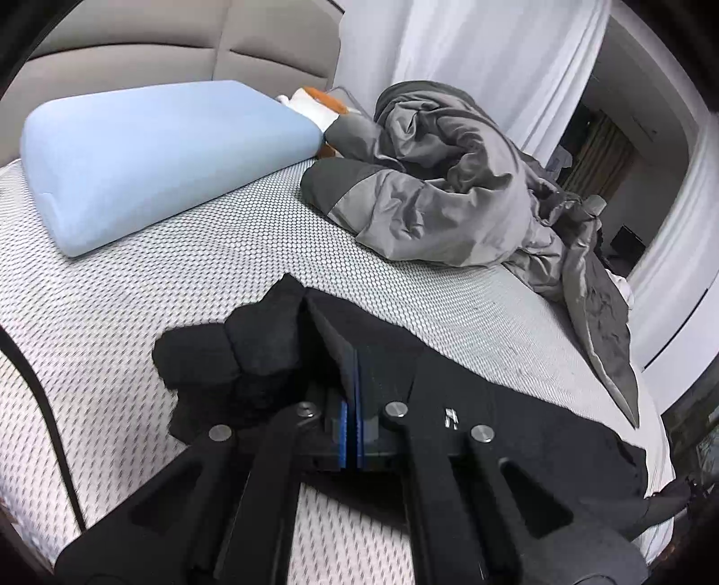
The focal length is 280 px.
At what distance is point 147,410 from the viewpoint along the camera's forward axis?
0.182 metres

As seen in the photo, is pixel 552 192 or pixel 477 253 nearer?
pixel 477 253

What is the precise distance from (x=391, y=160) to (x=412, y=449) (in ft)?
2.099

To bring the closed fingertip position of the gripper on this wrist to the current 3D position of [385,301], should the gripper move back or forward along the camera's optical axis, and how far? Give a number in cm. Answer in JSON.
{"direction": "forward", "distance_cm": 30.4}

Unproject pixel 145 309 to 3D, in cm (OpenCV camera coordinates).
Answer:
(-23.1, 2.7, 25.0)

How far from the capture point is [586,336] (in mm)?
587

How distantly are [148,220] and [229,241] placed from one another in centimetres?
13.6

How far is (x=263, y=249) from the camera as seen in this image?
16.10 inches

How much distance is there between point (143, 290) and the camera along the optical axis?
26.6cm

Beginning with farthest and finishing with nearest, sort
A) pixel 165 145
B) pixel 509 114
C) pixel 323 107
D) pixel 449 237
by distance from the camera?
pixel 509 114
pixel 323 107
pixel 449 237
pixel 165 145

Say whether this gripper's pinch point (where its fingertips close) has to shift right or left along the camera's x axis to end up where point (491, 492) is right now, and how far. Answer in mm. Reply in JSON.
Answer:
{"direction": "right", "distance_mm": 34}

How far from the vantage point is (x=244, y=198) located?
49.1 centimetres

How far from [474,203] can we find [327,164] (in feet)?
1.029

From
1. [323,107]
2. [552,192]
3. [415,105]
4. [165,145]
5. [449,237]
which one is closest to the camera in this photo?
[165,145]

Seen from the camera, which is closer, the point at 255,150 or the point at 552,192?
the point at 255,150

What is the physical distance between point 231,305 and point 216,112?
430mm

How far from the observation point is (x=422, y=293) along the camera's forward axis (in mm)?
496

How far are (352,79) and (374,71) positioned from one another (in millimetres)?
160

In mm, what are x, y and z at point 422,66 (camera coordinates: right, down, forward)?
(456, -1386, 1322)

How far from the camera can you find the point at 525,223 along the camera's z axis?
595 mm

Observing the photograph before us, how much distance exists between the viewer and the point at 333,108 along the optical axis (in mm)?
1020

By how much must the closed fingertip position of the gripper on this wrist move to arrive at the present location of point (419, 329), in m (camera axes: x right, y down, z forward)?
(0.107, 0.033, 0.289)

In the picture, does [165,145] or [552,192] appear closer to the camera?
[165,145]

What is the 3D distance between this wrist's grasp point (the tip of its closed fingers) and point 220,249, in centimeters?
31.5

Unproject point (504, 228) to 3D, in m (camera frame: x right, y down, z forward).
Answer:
(0.330, -0.123, 0.527)

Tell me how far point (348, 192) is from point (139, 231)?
15.16 inches

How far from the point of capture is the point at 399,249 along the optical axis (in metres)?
0.516
